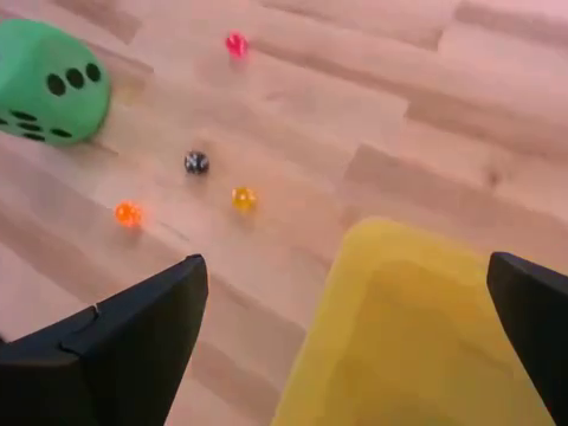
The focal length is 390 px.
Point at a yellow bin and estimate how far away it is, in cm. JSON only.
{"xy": [407, 362], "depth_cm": 23.8}
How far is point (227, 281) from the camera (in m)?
0.287
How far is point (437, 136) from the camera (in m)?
0.268
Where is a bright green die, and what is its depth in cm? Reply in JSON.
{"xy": [33, 77], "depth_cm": 29.7}
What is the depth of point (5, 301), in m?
0.344
